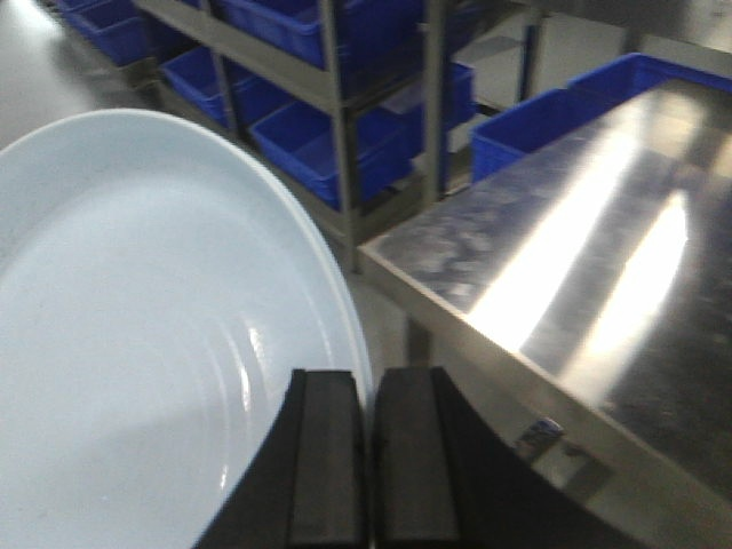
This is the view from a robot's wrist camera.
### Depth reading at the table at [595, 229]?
approximately 51.0 centimetres

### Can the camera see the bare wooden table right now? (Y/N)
N

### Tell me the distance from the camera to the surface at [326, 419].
approximately 9.5 centimetres

